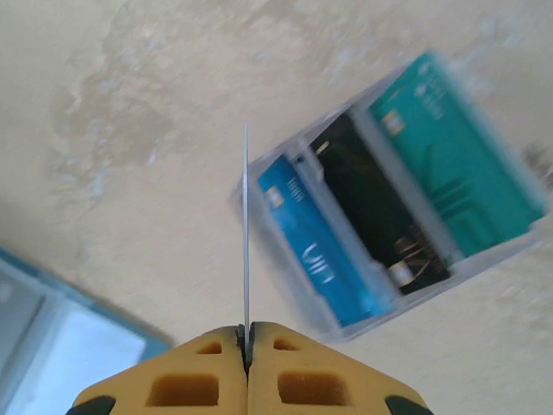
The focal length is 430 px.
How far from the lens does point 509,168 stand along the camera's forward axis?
195 millimetres

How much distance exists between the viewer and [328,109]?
0.280 meters

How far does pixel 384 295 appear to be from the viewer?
8.31 inches

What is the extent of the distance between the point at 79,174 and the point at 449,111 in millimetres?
229

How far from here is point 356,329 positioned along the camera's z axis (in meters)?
0.218

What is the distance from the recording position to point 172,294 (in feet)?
0.877

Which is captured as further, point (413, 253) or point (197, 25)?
point (197, 25)

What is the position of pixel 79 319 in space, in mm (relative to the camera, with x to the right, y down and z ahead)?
(-121, 69, 259)

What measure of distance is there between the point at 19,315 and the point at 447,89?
0.274m

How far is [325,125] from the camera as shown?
224 mm

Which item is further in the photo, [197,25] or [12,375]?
[197,25]

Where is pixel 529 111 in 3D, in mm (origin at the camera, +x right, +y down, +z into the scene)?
(156, -59, 272)

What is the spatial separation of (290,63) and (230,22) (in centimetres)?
5.3

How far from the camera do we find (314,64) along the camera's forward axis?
0.934 ft

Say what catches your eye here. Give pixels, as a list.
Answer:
- thin card (244,227)

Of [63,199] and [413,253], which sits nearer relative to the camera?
[413,253]

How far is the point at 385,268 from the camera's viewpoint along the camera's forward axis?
214 millimetres

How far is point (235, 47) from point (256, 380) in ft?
0.857
